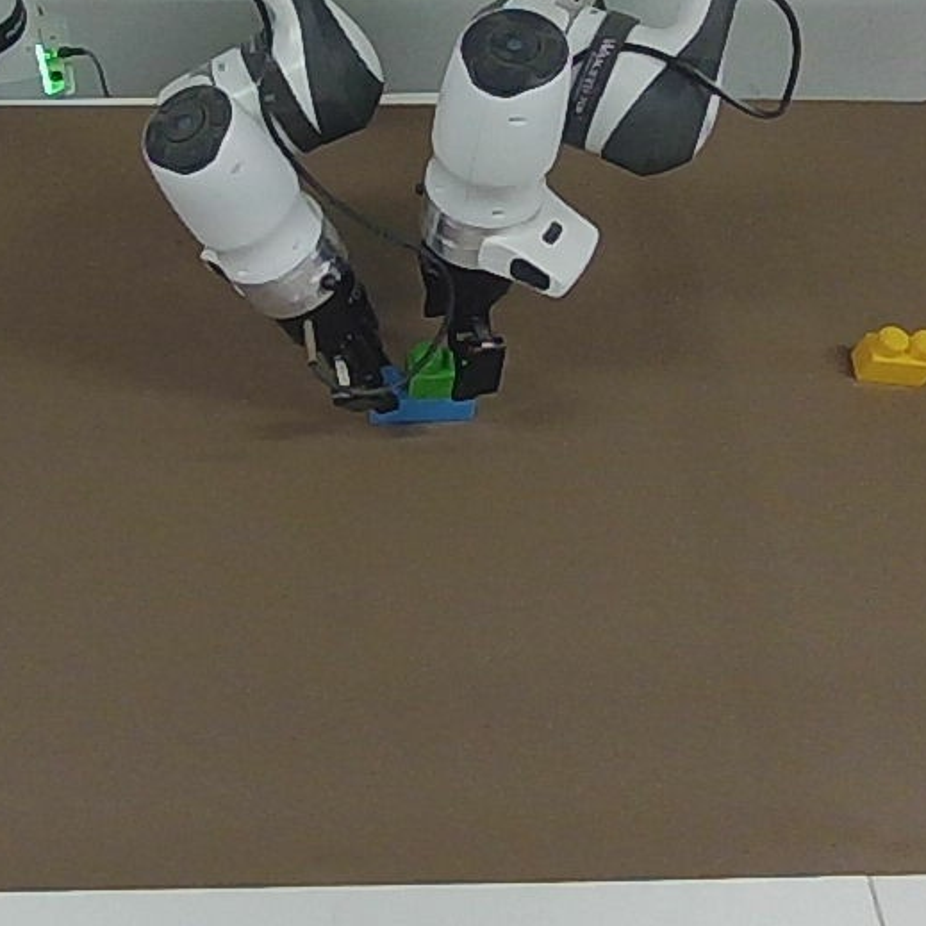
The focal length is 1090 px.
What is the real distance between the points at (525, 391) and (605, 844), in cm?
39.0
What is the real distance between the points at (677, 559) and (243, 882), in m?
0.436
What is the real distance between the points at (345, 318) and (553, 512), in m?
0.266
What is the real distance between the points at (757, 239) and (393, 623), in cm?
56.4
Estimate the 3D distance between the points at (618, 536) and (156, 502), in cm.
40.1
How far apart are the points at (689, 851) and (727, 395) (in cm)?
40.4
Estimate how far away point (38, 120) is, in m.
1.216
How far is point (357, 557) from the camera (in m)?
0.927
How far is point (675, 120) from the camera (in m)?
0.740
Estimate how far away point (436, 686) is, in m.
0.866
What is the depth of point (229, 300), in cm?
108.0
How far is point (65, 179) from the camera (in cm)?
116.9
